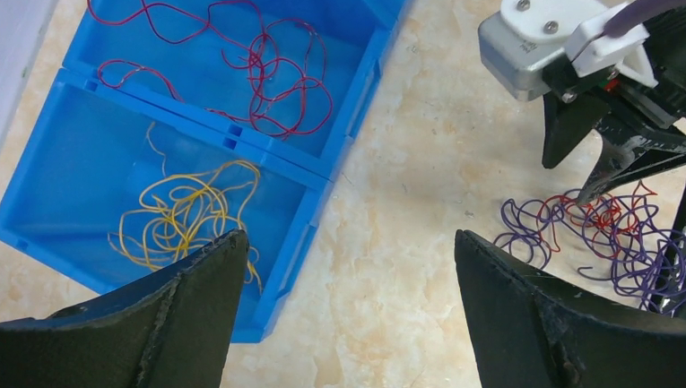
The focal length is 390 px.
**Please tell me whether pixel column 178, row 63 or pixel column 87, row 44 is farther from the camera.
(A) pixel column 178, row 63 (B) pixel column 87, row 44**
A

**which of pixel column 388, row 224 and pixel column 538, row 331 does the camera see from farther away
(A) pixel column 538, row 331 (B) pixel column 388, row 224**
B

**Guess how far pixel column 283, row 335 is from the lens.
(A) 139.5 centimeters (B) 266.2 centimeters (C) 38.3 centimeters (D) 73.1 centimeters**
C

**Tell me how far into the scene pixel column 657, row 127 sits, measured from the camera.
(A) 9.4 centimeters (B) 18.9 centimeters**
B

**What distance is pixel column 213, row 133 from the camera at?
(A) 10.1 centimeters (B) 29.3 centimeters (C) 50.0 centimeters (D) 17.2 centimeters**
B

